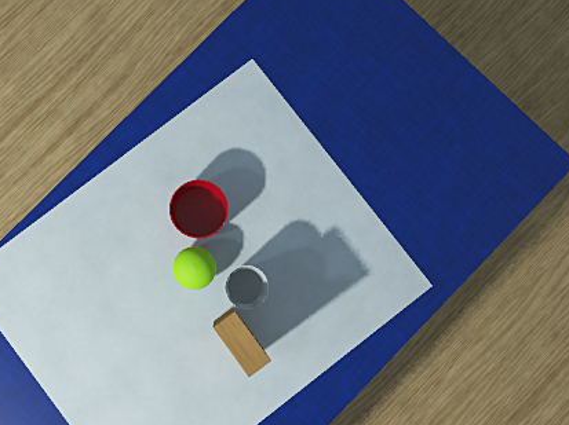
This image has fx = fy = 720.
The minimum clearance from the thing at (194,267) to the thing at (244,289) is 19 millimeters.
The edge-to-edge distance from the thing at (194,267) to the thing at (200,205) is 12 millimeters.
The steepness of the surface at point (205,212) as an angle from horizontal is 0°.
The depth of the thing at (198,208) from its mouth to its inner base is 59 millimeters.
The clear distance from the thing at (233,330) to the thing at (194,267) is 49 millimeters.
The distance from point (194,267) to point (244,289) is 99 millimeters.
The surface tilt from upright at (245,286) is 90°.
